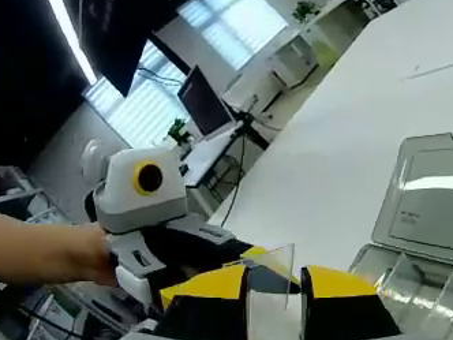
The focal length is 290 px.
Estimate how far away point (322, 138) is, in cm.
66.9
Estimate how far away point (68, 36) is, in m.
2.196
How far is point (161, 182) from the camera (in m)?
0.222
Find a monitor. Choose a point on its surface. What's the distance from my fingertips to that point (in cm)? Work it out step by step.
Where the fingertips would meet: at (289, 256), depth: about 12.8 cm
Monitor: at (202, 103), depth: about 101.3 cm
Forward = object depth - fingertip depth = 101.3 - 12.8 = 88.5 cm
Right of the fingertips: about -23.8 cm
Down from the fingertips: about -18.4 cm
Distance = sqrt(forward^2 + right^2 + down^2) = sqrt(88.5^2 + (-23.8)^2 + (-18.4)^2) = 93.5 cm
